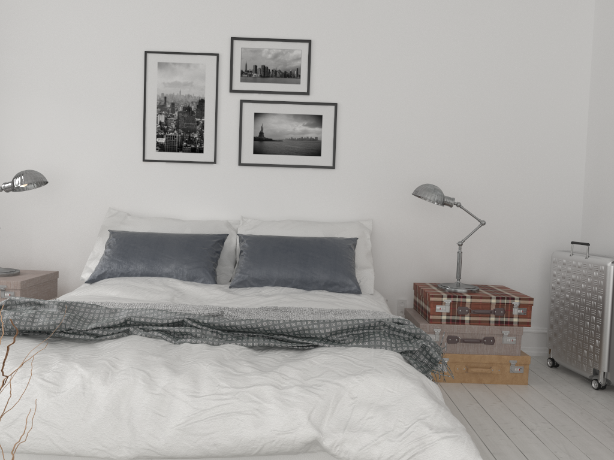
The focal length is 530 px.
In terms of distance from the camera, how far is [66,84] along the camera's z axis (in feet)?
12.9

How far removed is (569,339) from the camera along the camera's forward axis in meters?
3.54

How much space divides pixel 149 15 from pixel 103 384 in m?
3.05

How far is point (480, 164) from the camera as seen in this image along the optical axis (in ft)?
13.1

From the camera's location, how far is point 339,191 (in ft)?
13.1

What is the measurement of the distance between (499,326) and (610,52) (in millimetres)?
2090

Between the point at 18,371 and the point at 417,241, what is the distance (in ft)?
9.45

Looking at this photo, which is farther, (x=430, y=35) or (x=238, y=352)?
(x=430, y=35)

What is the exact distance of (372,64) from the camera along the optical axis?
3937 millimetres

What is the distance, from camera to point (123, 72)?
3930 millimetres

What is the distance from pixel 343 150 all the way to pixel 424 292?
48.3 inches

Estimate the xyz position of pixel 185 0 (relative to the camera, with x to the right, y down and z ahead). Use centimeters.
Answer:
(-89, -169, 391)

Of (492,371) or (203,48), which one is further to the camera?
(203,48)

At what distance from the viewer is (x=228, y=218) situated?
13.1 feet

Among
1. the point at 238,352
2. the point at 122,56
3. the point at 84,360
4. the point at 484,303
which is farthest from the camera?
the point at 122,56

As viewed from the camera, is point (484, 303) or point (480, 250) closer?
point (484, 303)

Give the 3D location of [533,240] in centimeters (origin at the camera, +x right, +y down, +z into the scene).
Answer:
(171, 8, 401)

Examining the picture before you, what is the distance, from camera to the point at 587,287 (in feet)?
11.1

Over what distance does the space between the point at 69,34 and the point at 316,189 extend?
7.03 feet

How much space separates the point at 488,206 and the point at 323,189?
1246 millimetres

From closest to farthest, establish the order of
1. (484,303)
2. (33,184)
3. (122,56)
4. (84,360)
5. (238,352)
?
(84,360)
(238,352)
(484,303)
(33,184)
(122,56)

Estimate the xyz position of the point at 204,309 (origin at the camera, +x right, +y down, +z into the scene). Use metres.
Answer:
(-0.47, 0.37, 2.45)

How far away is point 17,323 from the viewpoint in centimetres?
209
